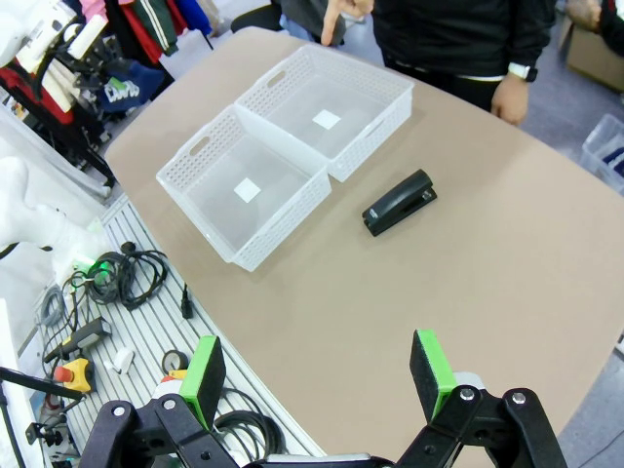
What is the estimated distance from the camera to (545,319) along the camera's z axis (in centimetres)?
39.9

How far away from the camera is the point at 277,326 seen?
1.687 ft

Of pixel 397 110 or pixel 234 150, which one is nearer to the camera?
pixel 397 110

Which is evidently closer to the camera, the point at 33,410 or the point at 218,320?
the point at 218,320

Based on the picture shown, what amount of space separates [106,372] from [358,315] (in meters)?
0.661

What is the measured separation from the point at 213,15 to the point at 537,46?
3149 millimetres

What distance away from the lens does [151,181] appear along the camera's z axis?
2.488 ft

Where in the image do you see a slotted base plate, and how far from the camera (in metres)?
(137, 293), 0.810 metres

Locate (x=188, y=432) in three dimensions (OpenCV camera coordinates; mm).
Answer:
(-34, 52, 83)

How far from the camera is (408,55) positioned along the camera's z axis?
70.4 centimetres

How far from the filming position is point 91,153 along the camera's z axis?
2.006 metres

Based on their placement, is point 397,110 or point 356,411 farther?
point 397,110

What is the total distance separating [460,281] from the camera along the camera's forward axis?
0.461 meters

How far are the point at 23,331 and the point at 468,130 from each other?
2.512 metres

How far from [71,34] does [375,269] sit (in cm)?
62.3

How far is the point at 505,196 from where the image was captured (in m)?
0.490

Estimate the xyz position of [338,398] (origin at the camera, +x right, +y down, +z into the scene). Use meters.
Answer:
(0.035, 0.211, 0.443)

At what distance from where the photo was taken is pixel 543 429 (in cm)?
7.2
